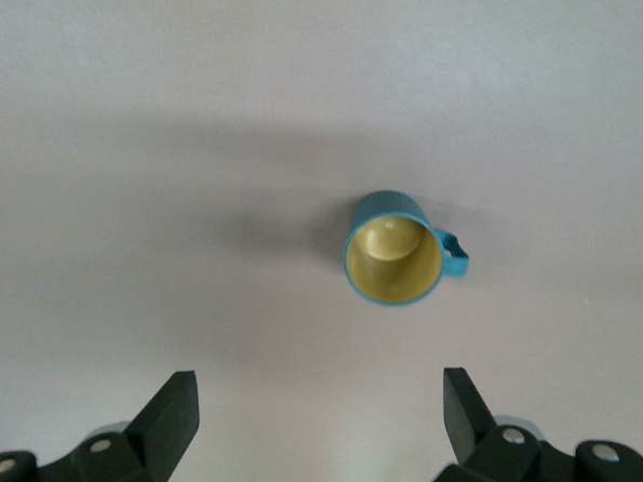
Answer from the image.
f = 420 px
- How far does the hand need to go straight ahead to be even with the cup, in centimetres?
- Roughly 24.9 centimeters.
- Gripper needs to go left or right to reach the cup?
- Right, no doubt.
